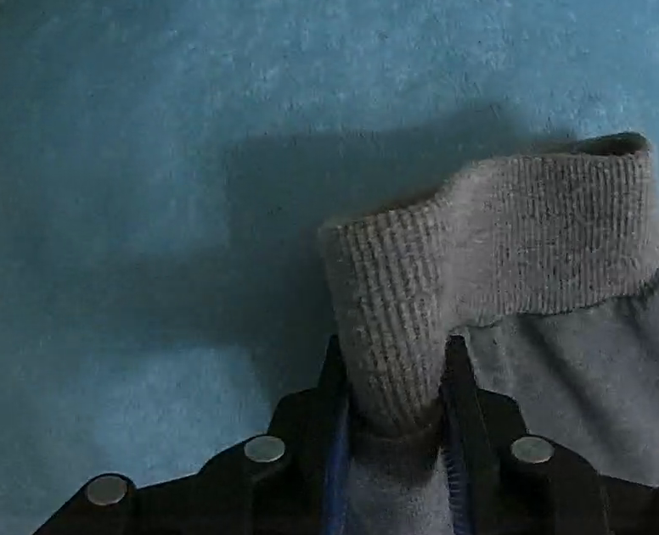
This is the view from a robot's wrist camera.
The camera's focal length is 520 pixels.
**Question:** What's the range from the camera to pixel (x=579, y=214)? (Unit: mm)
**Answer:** Close to 119 millimetres.

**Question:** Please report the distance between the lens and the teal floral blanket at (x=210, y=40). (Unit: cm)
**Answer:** I'd estimate 12.0 centimetres.

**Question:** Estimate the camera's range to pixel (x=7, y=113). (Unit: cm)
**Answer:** About 10.9 centimetres.

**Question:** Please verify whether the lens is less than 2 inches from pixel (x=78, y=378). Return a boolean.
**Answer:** False

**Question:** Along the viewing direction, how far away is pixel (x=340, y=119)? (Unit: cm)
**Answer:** Pixel (x=340, y=119) sits about 13.3 centimetres away.

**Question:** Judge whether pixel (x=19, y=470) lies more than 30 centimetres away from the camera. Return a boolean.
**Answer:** False

